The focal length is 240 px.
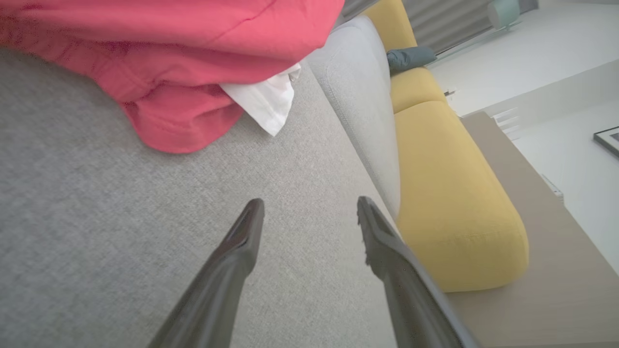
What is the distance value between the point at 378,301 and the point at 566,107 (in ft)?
7.155

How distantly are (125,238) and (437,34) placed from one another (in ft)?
12.841

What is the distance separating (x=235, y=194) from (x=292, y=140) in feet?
0.320

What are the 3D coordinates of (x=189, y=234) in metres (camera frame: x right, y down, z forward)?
(-0.068, 0.028, 0.133)

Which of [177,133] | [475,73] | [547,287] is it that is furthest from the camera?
[475,73]

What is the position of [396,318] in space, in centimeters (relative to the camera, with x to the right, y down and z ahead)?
(2.5, 3.9, 6.8)

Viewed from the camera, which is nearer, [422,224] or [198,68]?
[198,68]

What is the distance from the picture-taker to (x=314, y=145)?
0.277m

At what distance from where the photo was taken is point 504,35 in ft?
8.137

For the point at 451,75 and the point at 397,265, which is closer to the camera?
the point at 397,265

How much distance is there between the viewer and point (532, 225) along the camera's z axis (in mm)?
898

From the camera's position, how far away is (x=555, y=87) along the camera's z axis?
1.472 meters

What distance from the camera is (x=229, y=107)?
16.8 centimetres

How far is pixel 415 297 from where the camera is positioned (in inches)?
2.43

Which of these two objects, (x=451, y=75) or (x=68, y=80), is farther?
(x=451, y=75)

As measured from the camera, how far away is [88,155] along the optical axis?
10.4cm

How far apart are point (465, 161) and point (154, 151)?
106.0 centimetres

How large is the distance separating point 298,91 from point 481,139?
1586 millimetres

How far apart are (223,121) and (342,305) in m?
0.199

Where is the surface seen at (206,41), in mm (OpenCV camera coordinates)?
(-48, -67, 108)

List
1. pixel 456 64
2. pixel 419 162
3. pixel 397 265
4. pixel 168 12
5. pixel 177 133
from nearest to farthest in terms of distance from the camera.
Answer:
1. pixel 397 265
2. pixel 168 12
3. pixel 177 133
4. pixel 419 162
5. pixel 456 64

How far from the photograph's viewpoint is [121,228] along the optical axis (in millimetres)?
108

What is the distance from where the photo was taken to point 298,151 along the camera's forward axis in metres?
0.242
